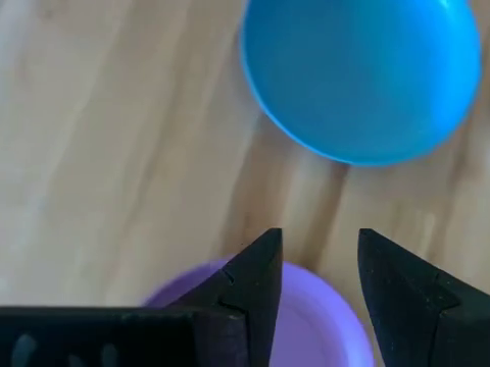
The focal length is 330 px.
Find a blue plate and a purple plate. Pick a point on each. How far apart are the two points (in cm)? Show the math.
Blue plate: pixel (363, 66), depth: about 29.1 cm
Purple plate: pixel (320, 336), depth: about 26.5 cm
Difference across the image: about 23.1 cm
Depth difference = 29.1 - 26.5 = 2.6 cm
Distance = sqrt(difference across the image^2 + depth difference^2) = sqrt(23.1^2 + 2.6^2) = 23.2 cm
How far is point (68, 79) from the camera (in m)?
0.264
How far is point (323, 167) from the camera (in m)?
0.283
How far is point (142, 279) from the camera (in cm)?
25.7
